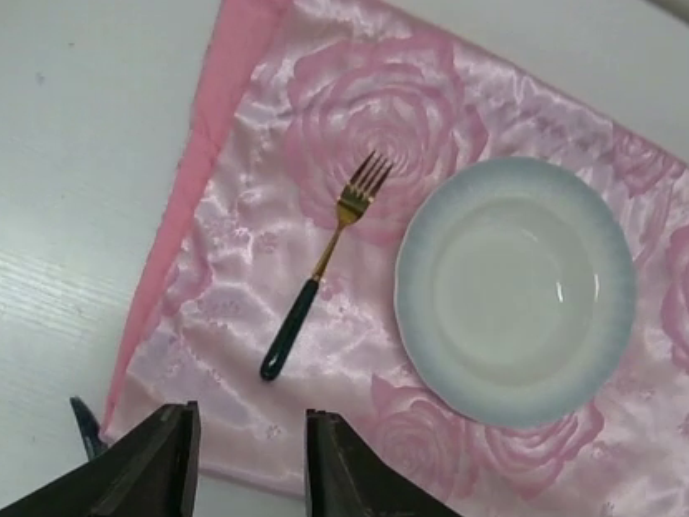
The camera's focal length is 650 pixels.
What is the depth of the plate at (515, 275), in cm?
50.0
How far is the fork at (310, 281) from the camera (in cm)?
50.3
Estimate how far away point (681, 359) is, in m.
0.57
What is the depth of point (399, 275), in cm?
48.7
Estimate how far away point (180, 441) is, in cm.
14.3
